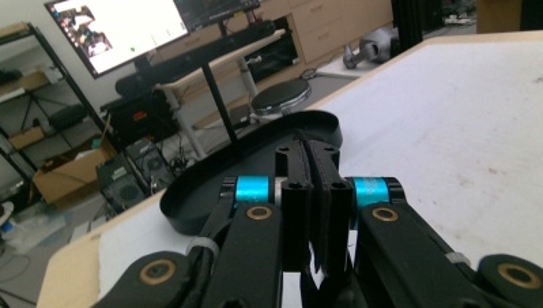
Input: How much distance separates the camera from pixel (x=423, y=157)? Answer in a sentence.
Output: From the lens, pixel (x=423, y=157) is about 1.2 ft away.
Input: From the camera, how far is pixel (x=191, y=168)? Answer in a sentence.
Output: Relative to the camera, pixel (x=191, y=168) sits at a depth of 1.6 ft.
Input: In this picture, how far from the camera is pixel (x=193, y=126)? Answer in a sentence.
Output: From the lens, pixel (x=193, y=126) is about 8.9 ft away.
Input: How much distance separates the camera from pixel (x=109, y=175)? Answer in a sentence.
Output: The range from the camera to pixel (x=109, y=175) is 5.0 ft.
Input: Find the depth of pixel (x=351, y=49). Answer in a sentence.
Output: Judging by eye, pixel (x=351, y=49) is 9.2 ft from the camera.
